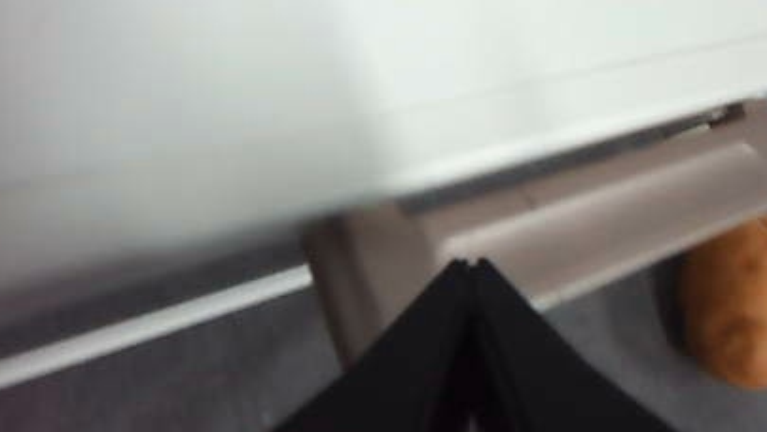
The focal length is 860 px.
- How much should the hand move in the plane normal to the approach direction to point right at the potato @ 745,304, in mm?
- You'd move 128 mm right and 153 mm down.
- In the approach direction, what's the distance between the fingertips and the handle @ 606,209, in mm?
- Around 52 mm forward.
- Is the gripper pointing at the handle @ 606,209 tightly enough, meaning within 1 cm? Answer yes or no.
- No.
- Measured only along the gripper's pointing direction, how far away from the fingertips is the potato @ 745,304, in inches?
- I'd say 9.5 in.
